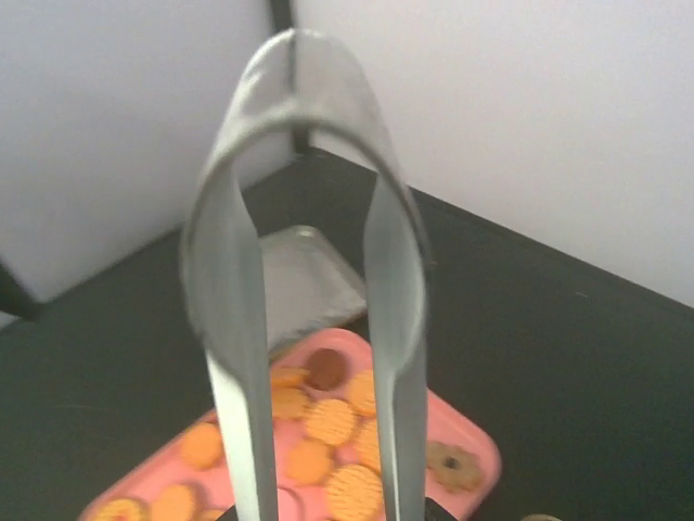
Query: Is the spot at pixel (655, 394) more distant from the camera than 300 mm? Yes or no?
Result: Yes.
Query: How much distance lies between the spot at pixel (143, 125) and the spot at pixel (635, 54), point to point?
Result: Roughly 591 mm.
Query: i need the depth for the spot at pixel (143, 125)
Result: Its depth is about 650 mm.
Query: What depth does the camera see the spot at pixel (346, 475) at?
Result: Its depth is about 385 mm.
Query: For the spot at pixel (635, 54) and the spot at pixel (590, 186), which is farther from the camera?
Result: The spot at pixel (590, 186) is the more distant one.
